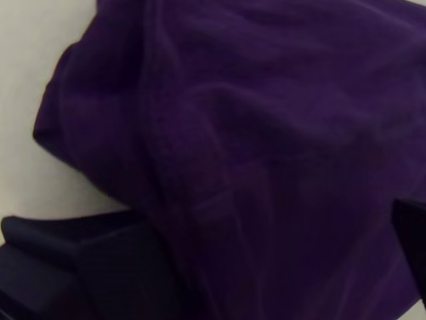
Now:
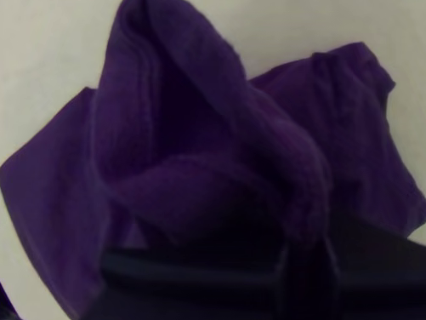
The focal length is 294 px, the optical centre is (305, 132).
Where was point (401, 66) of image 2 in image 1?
out of view
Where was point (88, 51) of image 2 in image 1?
out of view
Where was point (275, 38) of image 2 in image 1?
out of view
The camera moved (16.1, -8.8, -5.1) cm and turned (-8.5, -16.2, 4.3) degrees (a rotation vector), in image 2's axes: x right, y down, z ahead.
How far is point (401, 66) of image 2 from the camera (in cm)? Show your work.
In image 1: out of view, so can't triangulate
Depth ≈ 25.8 cm
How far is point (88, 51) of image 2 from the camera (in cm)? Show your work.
In image 1: out of view, so can't triangulate
Depth ≈ 18.0 cm
